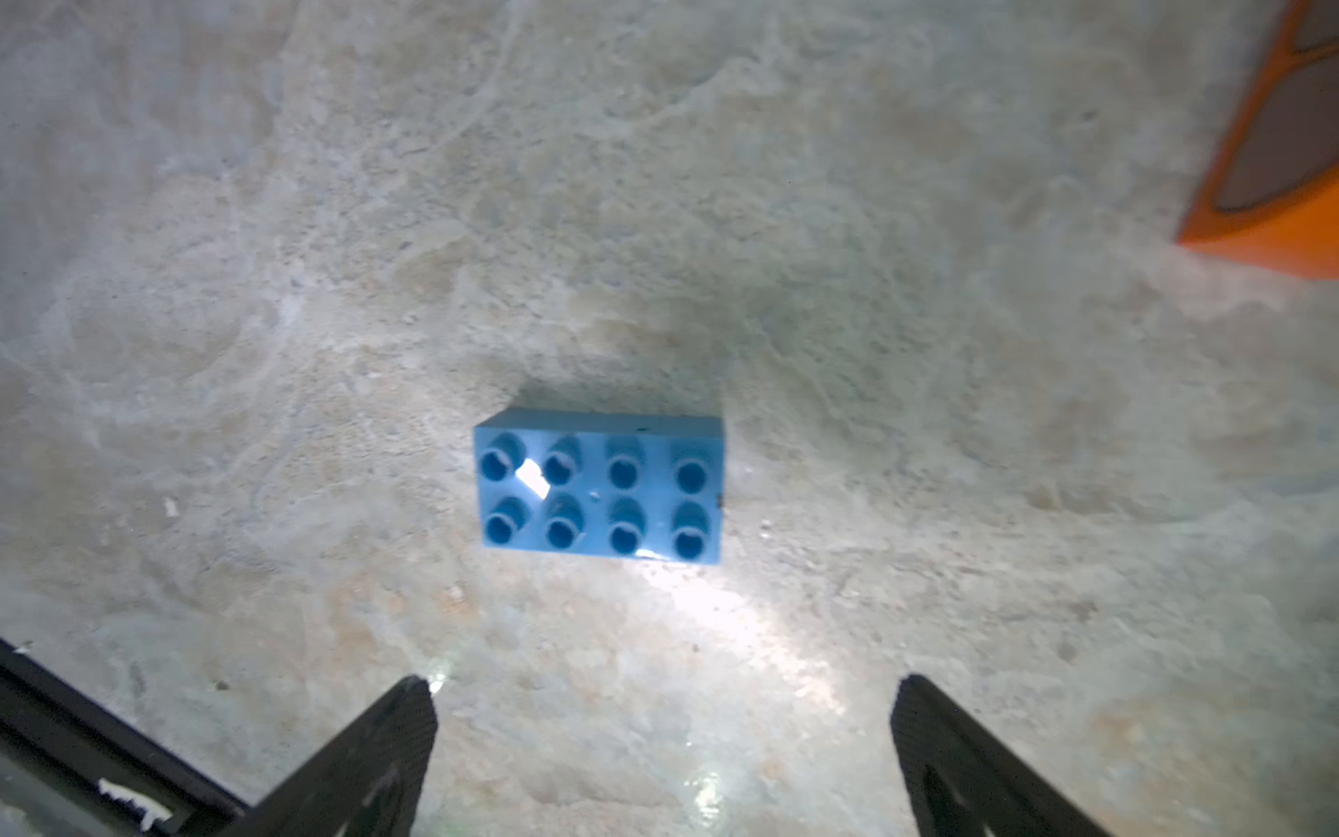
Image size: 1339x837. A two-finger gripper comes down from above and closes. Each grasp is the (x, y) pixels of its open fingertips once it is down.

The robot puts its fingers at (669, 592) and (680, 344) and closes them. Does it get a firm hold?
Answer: Yes

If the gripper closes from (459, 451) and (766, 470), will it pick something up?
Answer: Yes

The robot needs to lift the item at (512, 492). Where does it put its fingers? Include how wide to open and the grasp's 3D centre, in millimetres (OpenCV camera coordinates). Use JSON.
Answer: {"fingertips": [[605, 372], [609, 564]], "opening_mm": 54, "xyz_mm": [-15, 12, 133]}

